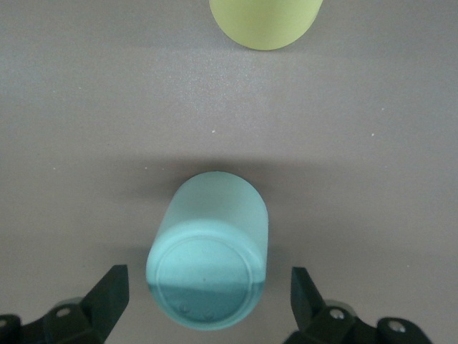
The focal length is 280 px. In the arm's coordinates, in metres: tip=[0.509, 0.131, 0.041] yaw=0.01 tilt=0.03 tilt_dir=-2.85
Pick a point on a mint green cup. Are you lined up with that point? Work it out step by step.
Mint green cup: pixel (207, 269)
Where the gripper would land: (212, 274)
Offset right in the picture ≈ 0.002 m
Offset up in the picture ≈ 0.023 m
Picture right, in the arm's axes = (cos(yaw), sin(yaw)) = (cos(0.01), sin(0.01)) = (1.000, 0.010)
Picture up, in the arm's axes = (-sin(yaw), cos(yaw)) = (-0.010, 1.000)
Move = offset right * picture right + offset up * picture up = 0.002 * (1.000, 0.010) + 0.023 * (-0.010, 1.000) = (0.002, 0.023) m
New position = tip + move = (0.509, 0.131) + (0.002, 0.023) = (0.511, 0.154) m
Length of the move = sqrt(0.002^2 + 0.023^2) = 0.023 m
Lined up (within 0.02 m)? 0.023 >= 0.02, so no
